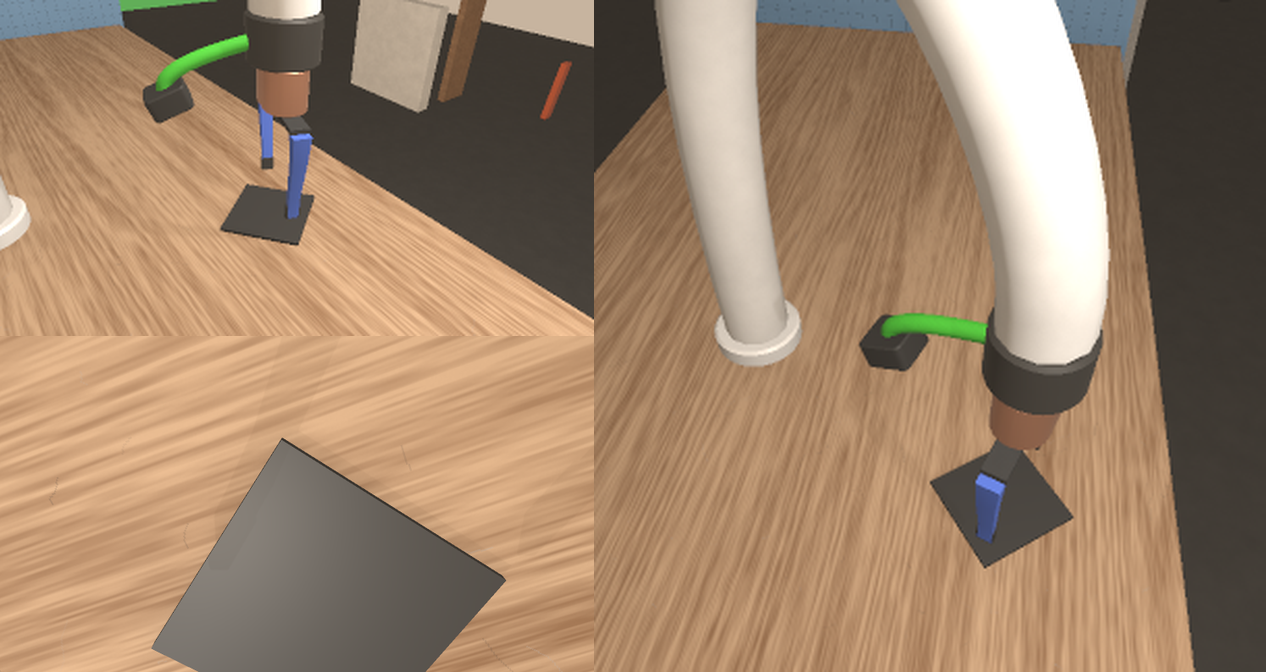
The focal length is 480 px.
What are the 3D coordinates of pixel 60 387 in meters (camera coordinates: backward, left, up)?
(-0.149, 0.072, 0.035)

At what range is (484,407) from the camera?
0.15 metres

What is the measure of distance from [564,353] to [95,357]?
140mm

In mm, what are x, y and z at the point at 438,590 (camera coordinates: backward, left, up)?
(-165, -49, -31)

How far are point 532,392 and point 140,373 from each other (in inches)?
4.71

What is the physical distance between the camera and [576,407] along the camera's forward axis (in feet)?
0.48

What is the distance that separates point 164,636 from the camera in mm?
173

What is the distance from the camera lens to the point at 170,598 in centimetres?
17.2

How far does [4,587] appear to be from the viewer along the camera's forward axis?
0.17 m

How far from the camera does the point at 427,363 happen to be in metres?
0.14

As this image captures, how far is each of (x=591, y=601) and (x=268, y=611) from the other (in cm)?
11.7

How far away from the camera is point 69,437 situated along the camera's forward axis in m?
0.15

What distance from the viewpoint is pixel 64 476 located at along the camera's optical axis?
0.519 feet

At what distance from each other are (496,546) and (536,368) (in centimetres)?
5.9

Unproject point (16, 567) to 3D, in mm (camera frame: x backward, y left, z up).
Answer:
(-170, 98, -22)

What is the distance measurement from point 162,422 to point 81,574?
2.49 inches

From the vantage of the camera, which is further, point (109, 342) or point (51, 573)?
point (51, 573)

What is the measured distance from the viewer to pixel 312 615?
0.555 ft

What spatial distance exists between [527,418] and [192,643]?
0.14m
